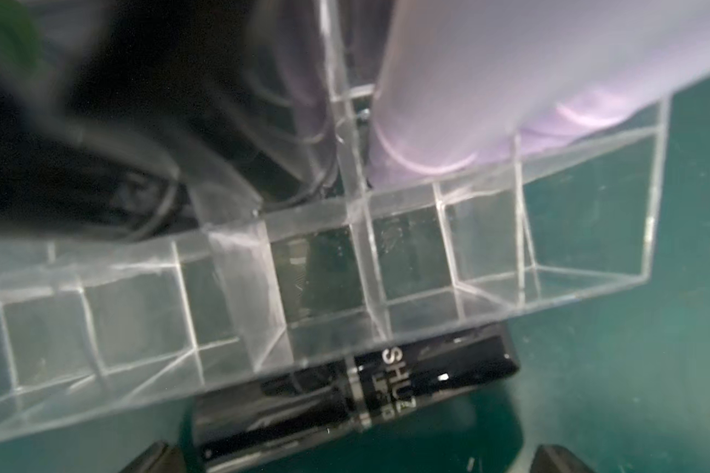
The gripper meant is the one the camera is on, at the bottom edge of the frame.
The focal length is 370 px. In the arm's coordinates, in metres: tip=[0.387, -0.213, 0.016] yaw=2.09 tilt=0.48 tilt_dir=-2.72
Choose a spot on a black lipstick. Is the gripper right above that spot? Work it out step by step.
Black lipstick: at (349, 394)
Spot straight below the gripper: (356, 455)
Error right in the image ≈ -0.002 m
Error up in the image ≈ 0.021 m
Image right, in the arm's axes = (cos(yaw), sin(yaw)) = (cos(2.09), sin(2.09)) = (-0.496, 0.868)
Image up, in the arm's axes = (-sin(yaw), cos(yaw)) = (-0.868, -0.496)
Move = error right × image right + error up × image up = -0.002 × (-0.496, 0.868) + 0.021 × (-0.868, -0.496) = (-0.017, -0.012) m
Target = tip + move = (0.387, -0.213) + (-0.017, -0.012) = (0.370, -0.225) m
Length of the move = √((-0.017)² + (-0.012)²) = 0.021 m
Lined up (within 0.02 m)? 0.021 ≥ 0.02, so no
